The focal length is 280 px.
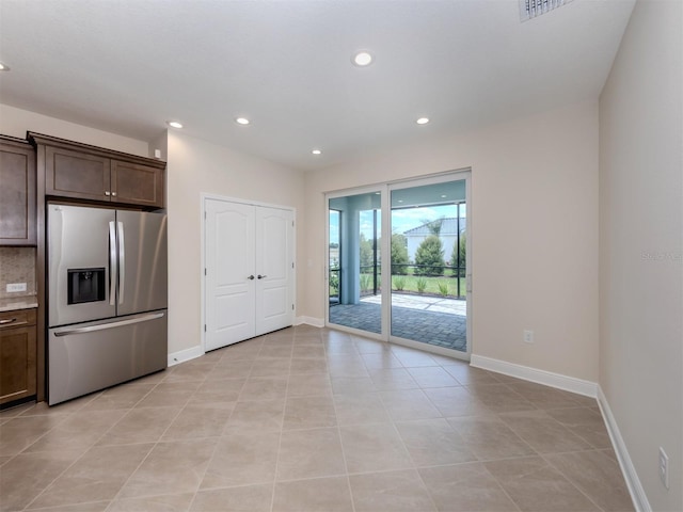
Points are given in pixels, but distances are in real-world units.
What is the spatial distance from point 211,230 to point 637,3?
4.25 m

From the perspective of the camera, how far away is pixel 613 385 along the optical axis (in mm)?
2113

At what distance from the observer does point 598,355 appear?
103 inches

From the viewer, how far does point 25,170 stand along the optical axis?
8.38 feet

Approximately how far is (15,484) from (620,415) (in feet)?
12.6

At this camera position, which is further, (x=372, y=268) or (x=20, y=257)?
(x=372, y=268)

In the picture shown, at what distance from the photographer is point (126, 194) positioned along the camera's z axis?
3027mm

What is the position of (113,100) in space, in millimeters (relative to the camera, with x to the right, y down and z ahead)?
(-2163, -1474, 2658)

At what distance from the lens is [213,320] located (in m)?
3.87

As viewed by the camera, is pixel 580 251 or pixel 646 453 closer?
pixel 646 453

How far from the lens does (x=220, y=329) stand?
12.9ft

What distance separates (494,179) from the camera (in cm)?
319

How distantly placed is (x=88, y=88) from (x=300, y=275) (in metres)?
3.60

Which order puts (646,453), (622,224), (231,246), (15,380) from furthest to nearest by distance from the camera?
(231,246)
(15,380)
(622,224)
(646,453)

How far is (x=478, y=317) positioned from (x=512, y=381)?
72 centimetres

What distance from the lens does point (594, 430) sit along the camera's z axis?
2119mm

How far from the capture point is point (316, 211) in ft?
16.6

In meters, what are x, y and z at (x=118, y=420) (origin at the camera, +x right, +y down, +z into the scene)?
(-1.82, 1.35, 2.29)

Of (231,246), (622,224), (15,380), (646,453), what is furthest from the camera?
(231,246)

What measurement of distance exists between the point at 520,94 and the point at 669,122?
5.11 feet

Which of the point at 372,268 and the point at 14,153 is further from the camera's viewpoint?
the point at 372,268

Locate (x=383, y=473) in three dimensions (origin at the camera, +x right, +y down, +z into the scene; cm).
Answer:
(26, 134, 173)

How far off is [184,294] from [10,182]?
1.82 metres
